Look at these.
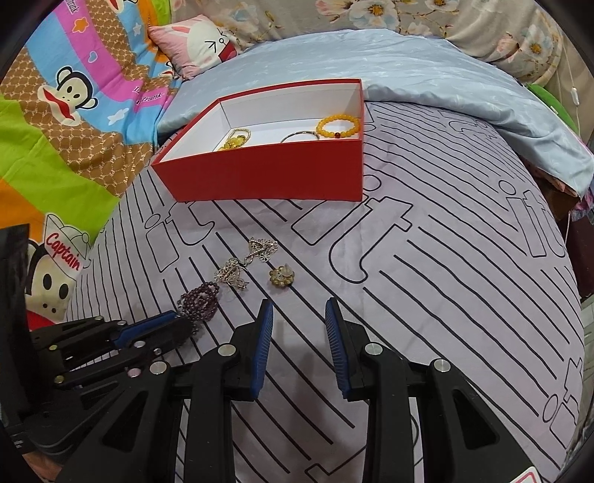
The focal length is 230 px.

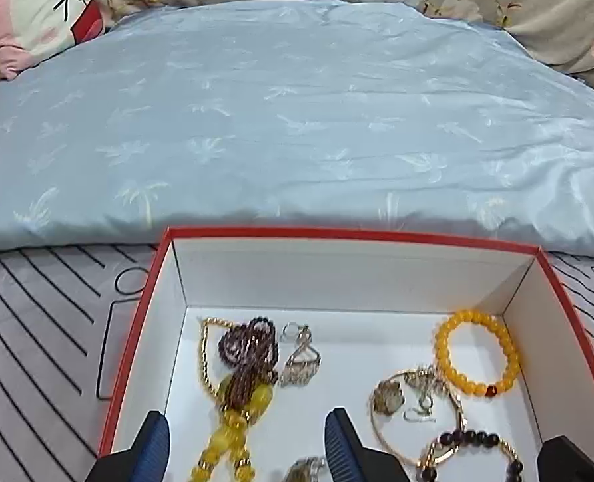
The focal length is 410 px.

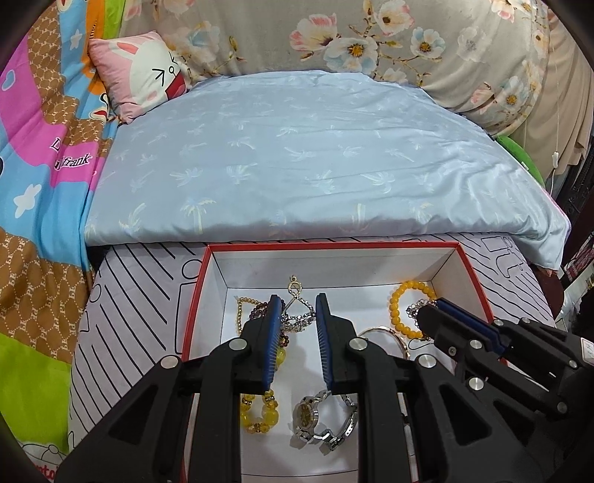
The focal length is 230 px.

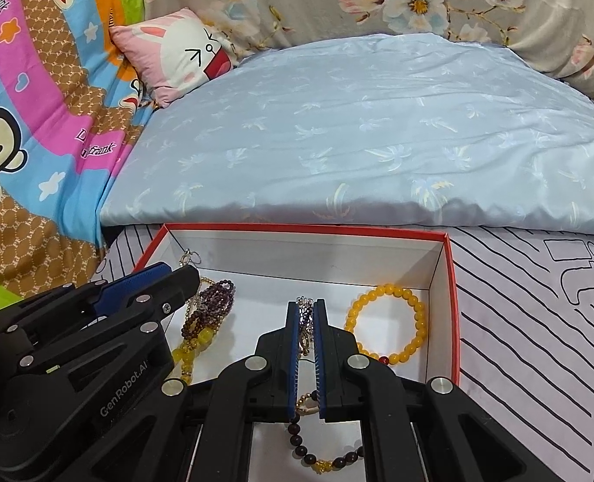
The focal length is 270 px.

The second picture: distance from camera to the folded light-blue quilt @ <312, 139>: 36.0 cm
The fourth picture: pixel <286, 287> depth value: 22.5 cm
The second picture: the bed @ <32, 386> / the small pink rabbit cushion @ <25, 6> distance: 71.5 cm
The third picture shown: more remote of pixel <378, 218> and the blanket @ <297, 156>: the blanket @ <297, 156>
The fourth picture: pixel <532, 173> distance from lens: 20.6 cm
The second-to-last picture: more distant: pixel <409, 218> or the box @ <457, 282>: pixel <409, 218>
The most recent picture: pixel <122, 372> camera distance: 6.0 cm
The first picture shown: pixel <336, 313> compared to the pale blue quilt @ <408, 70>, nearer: pixel <336, 313>
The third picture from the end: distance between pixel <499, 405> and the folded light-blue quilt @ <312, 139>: 26.1 cm
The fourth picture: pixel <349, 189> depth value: 23.7 cm
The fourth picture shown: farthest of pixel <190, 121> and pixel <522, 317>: pixel <190, 121>
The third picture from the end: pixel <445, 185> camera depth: 32.0 cm
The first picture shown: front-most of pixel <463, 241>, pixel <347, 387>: pixel <347, 387>
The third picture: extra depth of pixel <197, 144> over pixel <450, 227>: 8.0 cm
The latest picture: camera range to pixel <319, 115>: 35.9 cm
